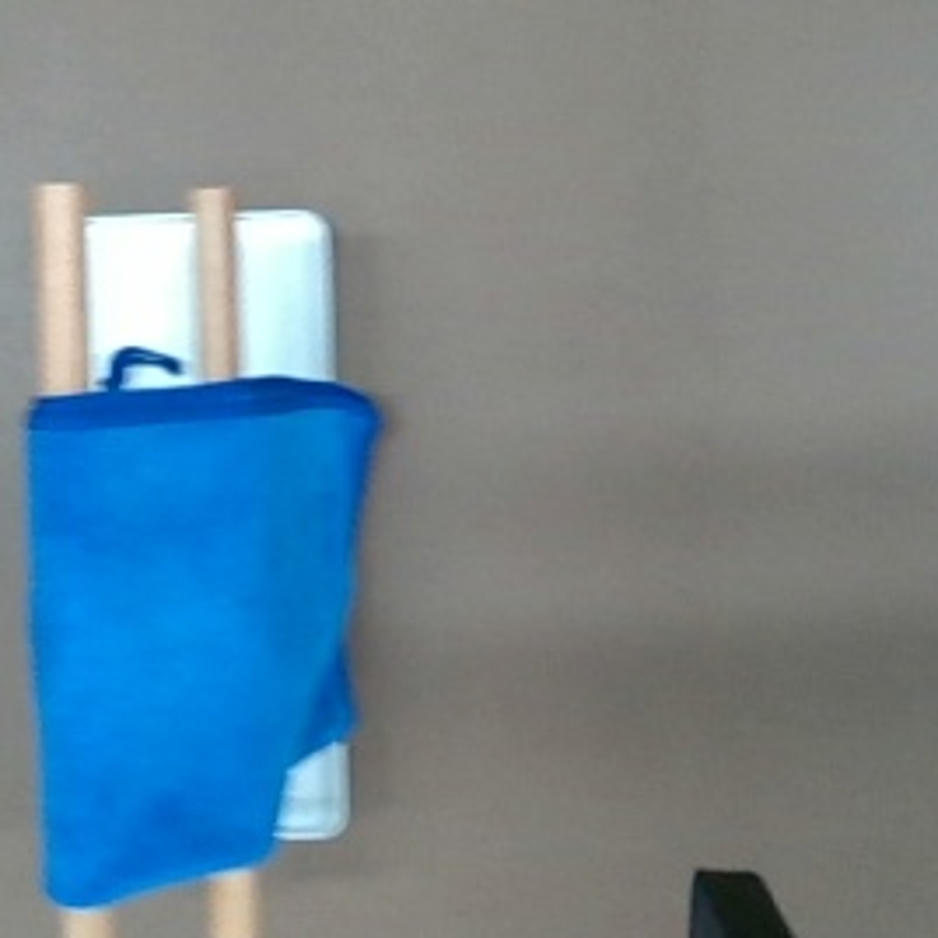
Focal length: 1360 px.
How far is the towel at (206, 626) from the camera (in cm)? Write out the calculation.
Actual size ≈ 14.9 cm
Opposite edges: (200, 387), (213, 870)
Size in the image = sqrt((213 - 200)^2 + (870 - 387)^2) = 483 px
Depth = focal length * actual size / size in the image = 1360 * 14.9 / 483 = 42.0 cm
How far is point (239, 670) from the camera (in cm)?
41.6
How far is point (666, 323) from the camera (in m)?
0.520
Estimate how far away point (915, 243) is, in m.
0.517
